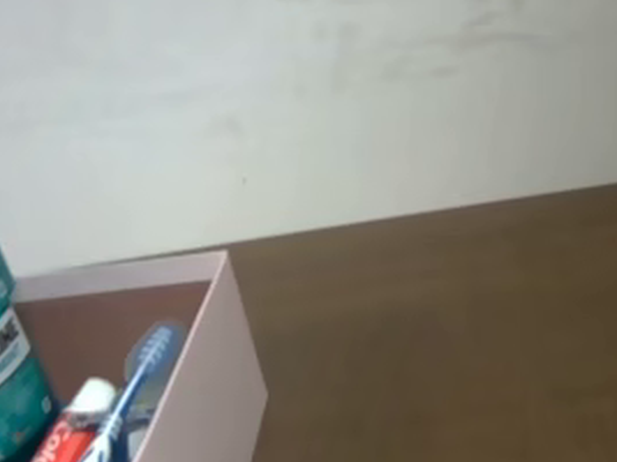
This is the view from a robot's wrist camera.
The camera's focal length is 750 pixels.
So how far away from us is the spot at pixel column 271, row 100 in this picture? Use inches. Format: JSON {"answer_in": 23.7}
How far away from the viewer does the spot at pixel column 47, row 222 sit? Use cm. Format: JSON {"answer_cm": 65.6}
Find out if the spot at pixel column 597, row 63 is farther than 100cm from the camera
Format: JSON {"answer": false}
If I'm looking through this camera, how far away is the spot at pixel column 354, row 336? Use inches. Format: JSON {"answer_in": 18.6}
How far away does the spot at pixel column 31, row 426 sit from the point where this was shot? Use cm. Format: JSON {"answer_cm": 37.1}
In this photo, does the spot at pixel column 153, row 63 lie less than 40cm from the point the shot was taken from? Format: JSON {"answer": false}
